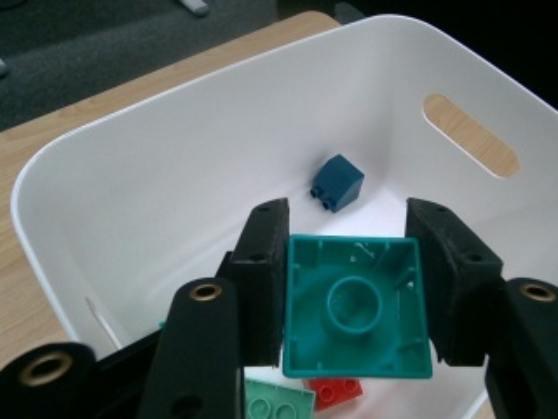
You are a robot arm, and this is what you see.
Operator: What's the distance from my viewpoint to the dark blue block near 337,184? In mm, please. Roughly is fine.
Robot: 317mm
Operator: Before I do anything, I need to know how wide the dark blue block near 337,184 is. In mm, please. Roughly is fine.
Robot: 42mm
Operator: Give the 3D distance separating the red block near 337,390 and the light green plate near 279,398. In mm, please. Roughly is fine.
Robot: 37mm
Operator: Which is nearer in depth, the red block near 337,390 or the teal block near 354,306?
Robot: the teal block
